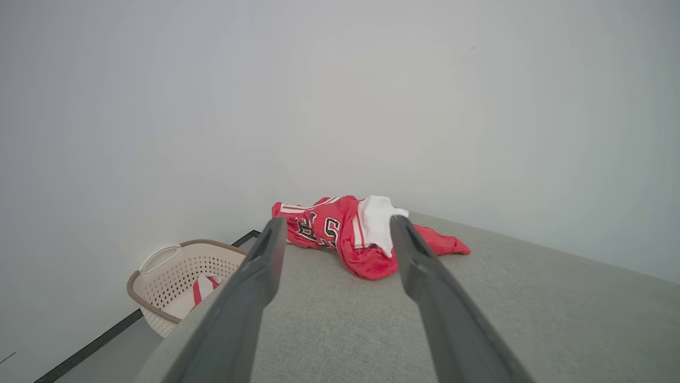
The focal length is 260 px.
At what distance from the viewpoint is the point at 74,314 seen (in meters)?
0.50

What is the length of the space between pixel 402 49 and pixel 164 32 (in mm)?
526

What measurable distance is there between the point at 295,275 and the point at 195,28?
24.78 inches

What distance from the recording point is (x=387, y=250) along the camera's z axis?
1.205 feet

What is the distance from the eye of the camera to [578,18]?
45.7cm

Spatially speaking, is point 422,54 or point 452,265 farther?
point 422,54

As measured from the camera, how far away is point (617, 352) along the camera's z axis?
0.840 feet

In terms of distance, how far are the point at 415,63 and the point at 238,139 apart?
1.766 feet

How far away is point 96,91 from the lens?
0.48m

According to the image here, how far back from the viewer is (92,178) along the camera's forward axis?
496 mm

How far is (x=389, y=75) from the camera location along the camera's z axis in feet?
2.00

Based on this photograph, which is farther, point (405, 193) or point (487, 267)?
point (405, 193)

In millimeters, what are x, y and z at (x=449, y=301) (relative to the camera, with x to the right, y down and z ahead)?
(28, 29, 65)

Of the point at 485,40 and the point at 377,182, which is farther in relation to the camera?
the point at 377,182

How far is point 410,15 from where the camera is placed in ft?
1.81

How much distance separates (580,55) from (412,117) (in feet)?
1.09

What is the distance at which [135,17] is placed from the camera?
50.9 centimetres

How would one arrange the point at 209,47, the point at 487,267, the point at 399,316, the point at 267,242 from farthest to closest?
the point at 209,47, the point at 487,267, the point at 399,316, the point at 267,242

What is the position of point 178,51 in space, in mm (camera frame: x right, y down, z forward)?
(-370, -307, 593)

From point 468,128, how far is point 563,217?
299mm

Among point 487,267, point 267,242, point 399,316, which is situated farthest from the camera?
point 487,267

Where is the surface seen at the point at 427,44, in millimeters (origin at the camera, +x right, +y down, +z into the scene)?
(194, -301, 561)

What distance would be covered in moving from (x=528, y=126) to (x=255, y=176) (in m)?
0.76
